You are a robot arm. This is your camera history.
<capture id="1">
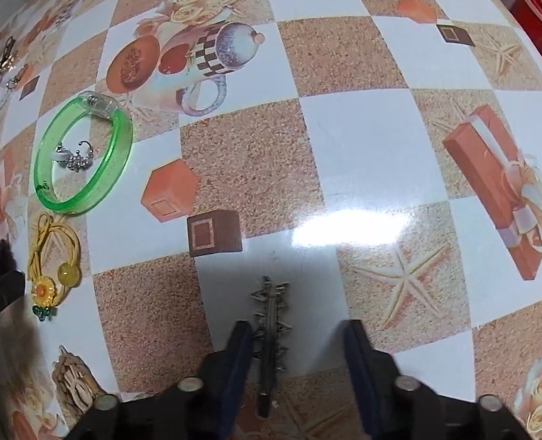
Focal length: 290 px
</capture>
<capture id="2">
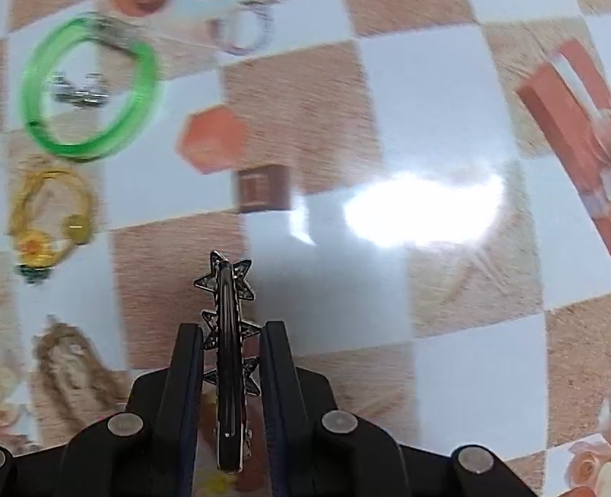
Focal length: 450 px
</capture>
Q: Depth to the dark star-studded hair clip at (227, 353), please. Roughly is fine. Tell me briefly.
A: Maybe 13 cm.
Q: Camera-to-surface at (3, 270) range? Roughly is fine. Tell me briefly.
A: 20 cm or so.
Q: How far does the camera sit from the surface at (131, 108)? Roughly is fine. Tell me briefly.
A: About 20 cm.
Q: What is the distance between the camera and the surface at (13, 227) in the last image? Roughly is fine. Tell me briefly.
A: 20 cm.
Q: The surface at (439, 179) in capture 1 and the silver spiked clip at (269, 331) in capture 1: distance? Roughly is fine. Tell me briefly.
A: About 11 cm apart.
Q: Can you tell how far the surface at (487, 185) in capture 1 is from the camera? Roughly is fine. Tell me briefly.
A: That's 12 cm.
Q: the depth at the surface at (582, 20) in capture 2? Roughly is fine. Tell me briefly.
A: The depth is 18 cm.
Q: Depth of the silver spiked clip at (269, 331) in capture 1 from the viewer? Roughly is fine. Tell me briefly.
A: 12 cm, roughly.
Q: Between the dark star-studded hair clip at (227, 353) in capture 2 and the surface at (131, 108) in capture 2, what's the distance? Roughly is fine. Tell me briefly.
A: It's about 13 cm.
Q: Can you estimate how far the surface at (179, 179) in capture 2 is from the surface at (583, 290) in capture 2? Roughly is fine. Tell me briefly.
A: Somewhere around 19 cm.
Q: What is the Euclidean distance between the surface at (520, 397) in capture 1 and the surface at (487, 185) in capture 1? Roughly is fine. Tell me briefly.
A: About 13 cm apart.
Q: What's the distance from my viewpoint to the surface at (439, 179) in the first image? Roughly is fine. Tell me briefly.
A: 13 cm, roughly.
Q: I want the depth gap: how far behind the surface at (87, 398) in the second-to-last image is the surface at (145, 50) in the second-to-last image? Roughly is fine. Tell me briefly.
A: Around 4 cm deeper.
